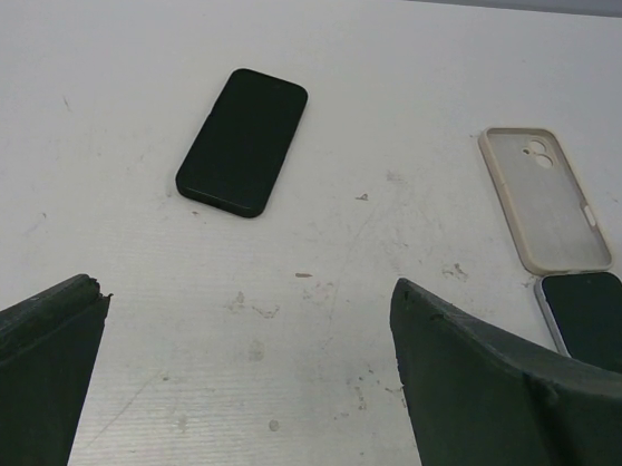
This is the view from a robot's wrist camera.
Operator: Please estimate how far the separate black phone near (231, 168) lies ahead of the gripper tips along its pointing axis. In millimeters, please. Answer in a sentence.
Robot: Looking down the gripper's axis, the fingertips are behind the separate black phone near (231, 168) by 208 millimeters.
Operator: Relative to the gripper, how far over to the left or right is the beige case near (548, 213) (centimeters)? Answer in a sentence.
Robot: In the left-right direction, the beige case near (548, 213) is displaced from the claw by 25.5 centimeters to the right.
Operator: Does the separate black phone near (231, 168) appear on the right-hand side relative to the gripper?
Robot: no
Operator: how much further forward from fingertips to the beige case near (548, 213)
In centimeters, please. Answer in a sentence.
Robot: The gripper's remaining advance to be level with the beige case near (548, 213) is 19.7 centimeters.
